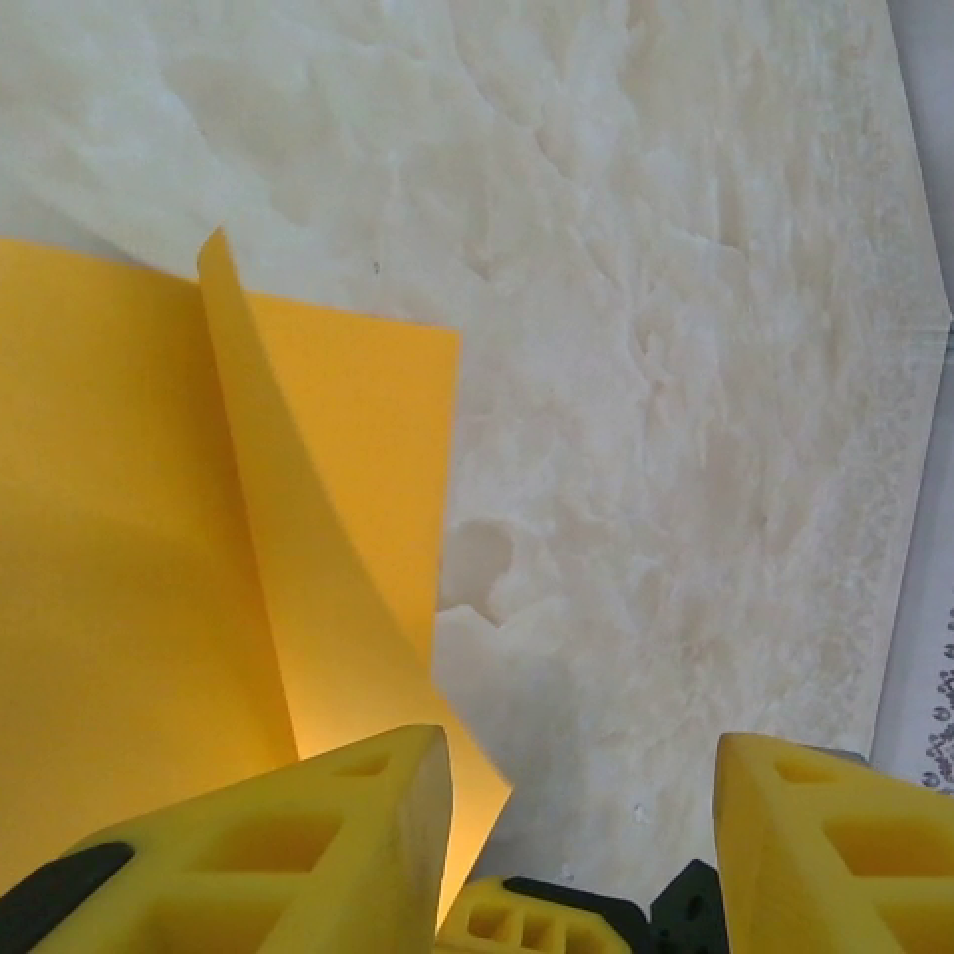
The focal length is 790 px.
the paper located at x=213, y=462 approach depth from fingertips = 61 mm
Wrist-cam up/down from the gripper's centerline toward the paper = up
the paper lateral offset from jaws = 68 mm left
